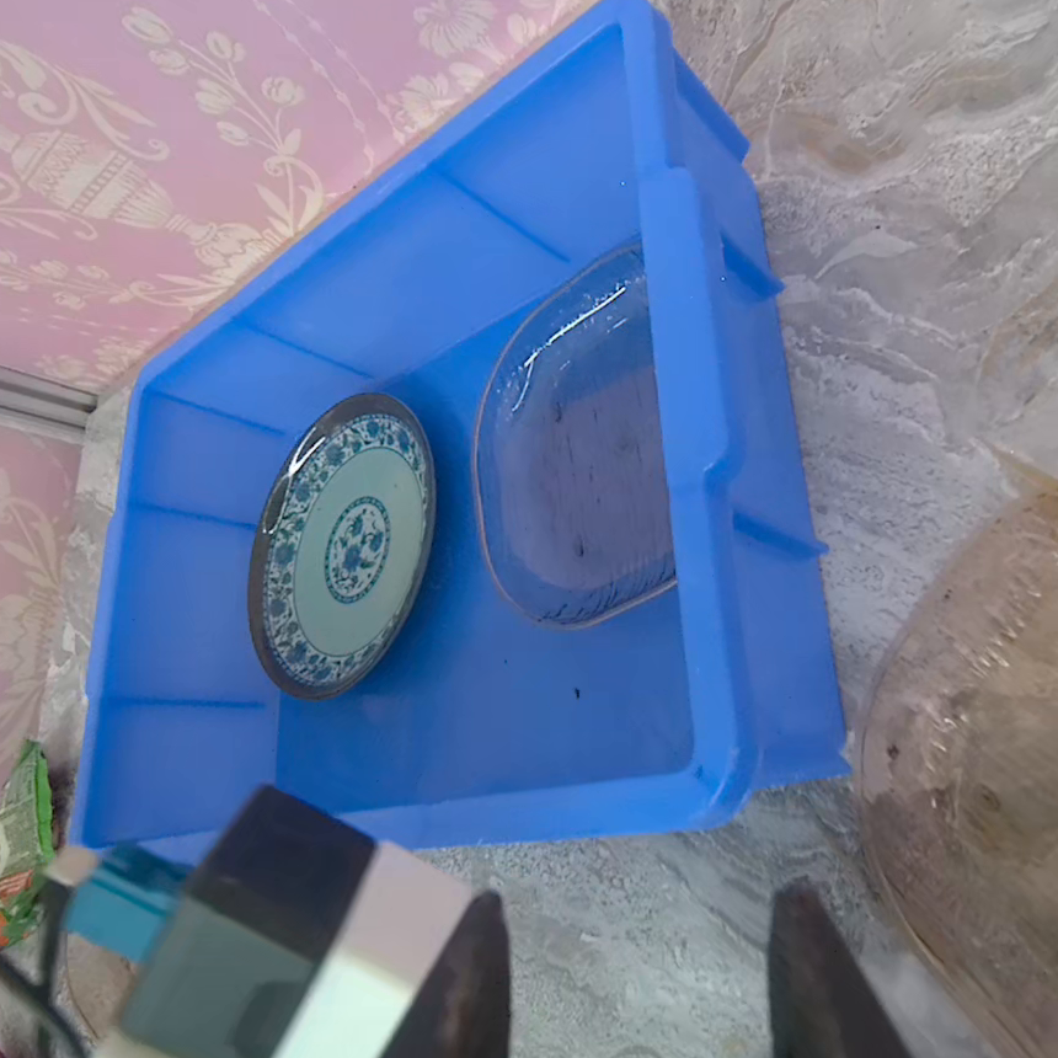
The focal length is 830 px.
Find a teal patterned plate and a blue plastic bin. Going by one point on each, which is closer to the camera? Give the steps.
Teal patterned plate: pixel (346, 522), depth: about 45.3 cm
Blue plastic bin: pixel (518, 732), depth: about 35.1 cm
Depths: 35.1 < 45.3
Closer to the camera: blue plastic bin
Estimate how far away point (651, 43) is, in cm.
26.1
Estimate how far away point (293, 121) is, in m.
0.540
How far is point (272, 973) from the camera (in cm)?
12.7
